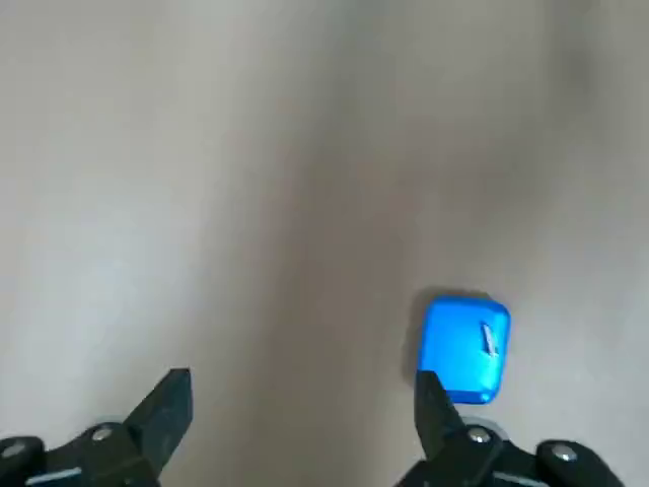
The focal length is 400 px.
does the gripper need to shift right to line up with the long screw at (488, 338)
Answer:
Yep
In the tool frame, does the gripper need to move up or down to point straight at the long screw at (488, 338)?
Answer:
down
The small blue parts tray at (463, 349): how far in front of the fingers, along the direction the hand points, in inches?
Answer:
8.2
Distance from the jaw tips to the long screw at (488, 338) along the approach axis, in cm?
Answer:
21.0
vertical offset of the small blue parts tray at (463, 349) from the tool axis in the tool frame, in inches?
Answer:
2.8 down
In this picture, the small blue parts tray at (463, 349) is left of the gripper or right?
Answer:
right
